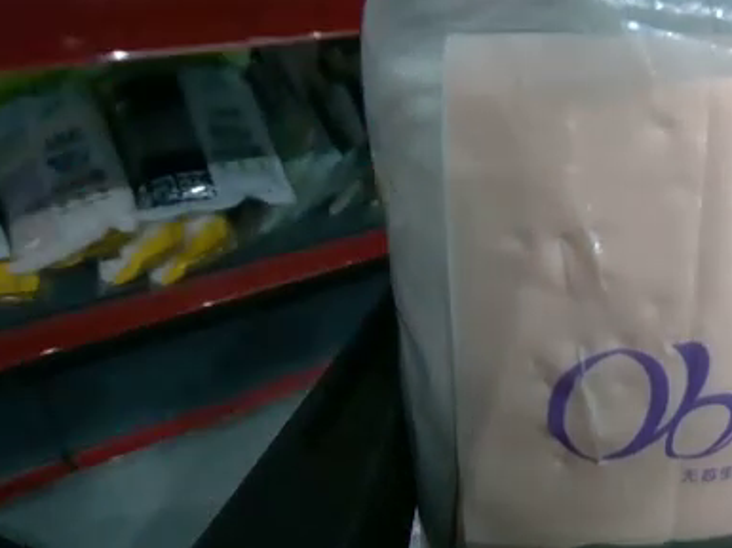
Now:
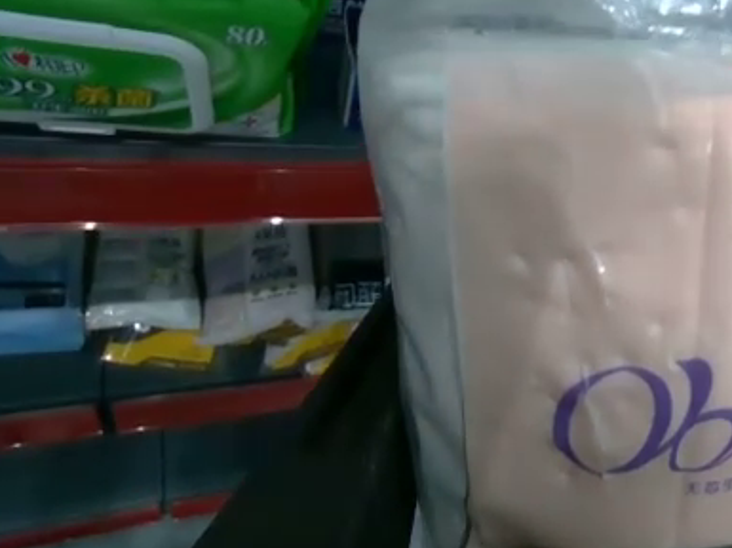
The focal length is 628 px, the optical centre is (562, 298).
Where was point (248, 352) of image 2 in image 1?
[79, 273]
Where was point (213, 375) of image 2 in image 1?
[44, 304]
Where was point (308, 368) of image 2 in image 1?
[154, 277]
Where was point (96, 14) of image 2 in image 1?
out of view
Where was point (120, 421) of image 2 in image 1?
out of view
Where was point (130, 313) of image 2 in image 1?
out of view
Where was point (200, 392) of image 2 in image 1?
[35, 321]
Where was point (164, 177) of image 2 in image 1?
out of view
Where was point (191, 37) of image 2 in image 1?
out of view
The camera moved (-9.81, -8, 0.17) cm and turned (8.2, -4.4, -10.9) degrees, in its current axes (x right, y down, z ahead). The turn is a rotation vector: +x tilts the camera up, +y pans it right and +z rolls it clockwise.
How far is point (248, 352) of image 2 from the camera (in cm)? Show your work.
Match in image 1: (79, 273)
Lens distortion: small
With the camera's turn undone = (79, 273) rotated by (-8.2, 4.4, 10.9) degrees = (158, 280)
Shift in x = 158 − 248 = -90 px
Pixels from centre = 158 − 562 = -404 px
Depth = (focal length × move right − pixels from centre × move ahead) ÷ shift = (628 × (-9.81) − (-404) × 0.17) ÷ (-90) = (-6160.68 − (-68.68)) ÷ (-90) = -6092 ÷ (-90) = 67.7 cm
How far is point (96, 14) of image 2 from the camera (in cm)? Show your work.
Match in image 1: out of view, so can't triangulate
Depth by eye ≈ 24.4 cm
